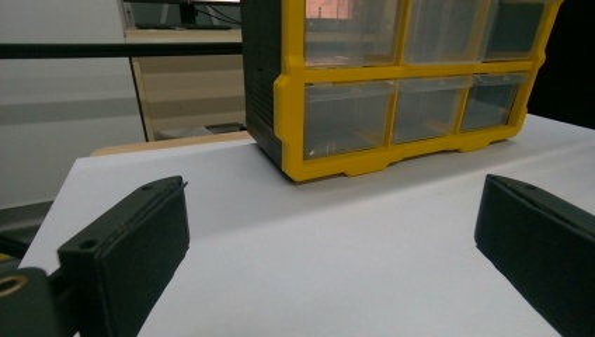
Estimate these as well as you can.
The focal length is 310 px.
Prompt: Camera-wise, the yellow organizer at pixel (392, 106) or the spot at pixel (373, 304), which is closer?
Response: the spot at pixel (373, 304)

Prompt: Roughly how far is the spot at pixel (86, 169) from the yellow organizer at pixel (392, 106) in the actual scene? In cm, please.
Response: about 36.7 cm

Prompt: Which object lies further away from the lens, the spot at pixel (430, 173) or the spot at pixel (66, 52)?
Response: the spot at pixel (66, 52)

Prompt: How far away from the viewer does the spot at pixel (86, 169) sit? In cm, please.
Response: about 36.0 cm

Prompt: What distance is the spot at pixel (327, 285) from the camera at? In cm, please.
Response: about 20.7 cm

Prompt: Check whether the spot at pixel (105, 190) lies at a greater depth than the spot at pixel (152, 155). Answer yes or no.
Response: no

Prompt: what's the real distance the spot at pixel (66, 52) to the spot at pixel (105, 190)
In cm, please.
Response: about 71.0 cm

